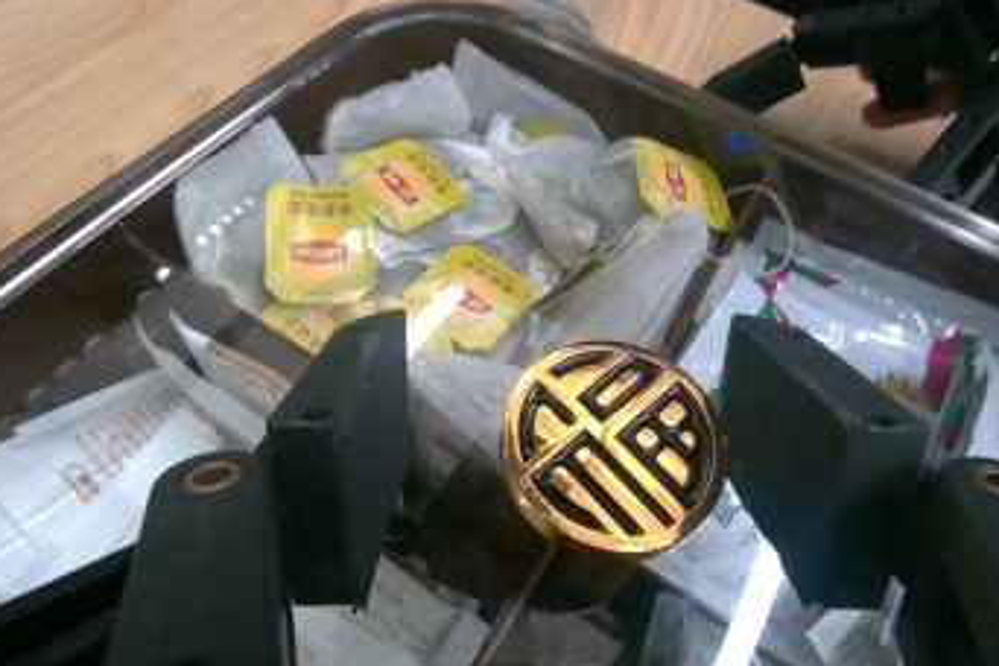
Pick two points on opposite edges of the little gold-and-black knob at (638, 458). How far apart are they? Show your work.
True size ~ 3.1 cm
Endpoints: (507, 414), (720, 486)
Size in pixels = sqrt((720 - 507)**2 + (486 - 414)**2) = 225 px
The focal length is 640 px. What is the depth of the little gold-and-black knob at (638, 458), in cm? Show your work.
Distance = focal length * true size / size in pixels = 640 * 3.1 / 225 = 8.8 cm
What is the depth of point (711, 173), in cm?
19.1
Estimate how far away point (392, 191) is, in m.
0.181
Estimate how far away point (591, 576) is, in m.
0.121
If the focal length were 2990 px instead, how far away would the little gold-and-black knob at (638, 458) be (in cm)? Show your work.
Distance = focal length * true size / size in pixels = 2990 * 3.1 / 225 = 41.2 cm
